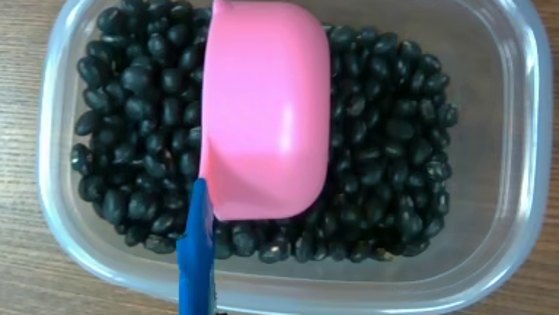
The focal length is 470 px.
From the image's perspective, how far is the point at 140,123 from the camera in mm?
168

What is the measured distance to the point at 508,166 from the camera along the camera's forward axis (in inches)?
6.23

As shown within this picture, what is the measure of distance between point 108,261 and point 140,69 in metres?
0.067

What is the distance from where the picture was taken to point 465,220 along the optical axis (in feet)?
0.584

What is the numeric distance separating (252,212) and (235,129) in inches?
1.02

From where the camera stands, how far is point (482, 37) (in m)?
0.167

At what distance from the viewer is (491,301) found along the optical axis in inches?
8.66

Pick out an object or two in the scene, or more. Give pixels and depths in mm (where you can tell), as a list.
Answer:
- clear plastic tub [502, 229]
- pink scoop [265, 111]: 130 mm

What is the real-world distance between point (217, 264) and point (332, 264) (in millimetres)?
44

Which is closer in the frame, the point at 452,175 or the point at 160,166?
the point at 160,166

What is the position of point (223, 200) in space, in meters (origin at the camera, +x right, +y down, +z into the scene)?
(-0.016, 0.012, 0.135)

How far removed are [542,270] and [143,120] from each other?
18.2 centimetres

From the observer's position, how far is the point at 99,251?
0.490ft

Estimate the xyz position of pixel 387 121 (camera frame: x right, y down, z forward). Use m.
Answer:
(0.042, -0.014, 0.198)

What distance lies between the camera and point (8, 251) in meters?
0.217

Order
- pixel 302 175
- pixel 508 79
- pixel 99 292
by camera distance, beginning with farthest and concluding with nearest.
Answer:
1. pixel 99 292
2. pixel 508 79
3. pixel 302 175

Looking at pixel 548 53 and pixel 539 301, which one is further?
pixel 539 301

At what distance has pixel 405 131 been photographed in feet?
0.640
